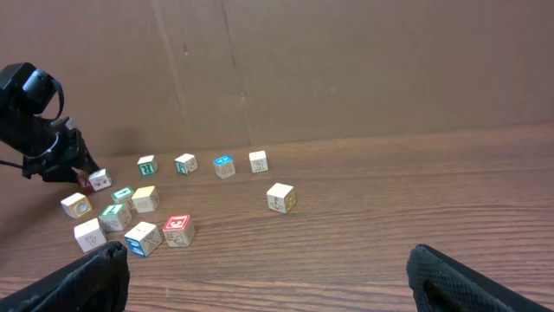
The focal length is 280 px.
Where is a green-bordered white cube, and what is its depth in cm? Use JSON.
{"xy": [114, 217], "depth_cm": 41.7}
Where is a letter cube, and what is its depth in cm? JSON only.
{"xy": [143, 237], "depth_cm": 36.0}
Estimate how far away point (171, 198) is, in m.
0.494
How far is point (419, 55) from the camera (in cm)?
52.2
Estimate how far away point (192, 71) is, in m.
0.595
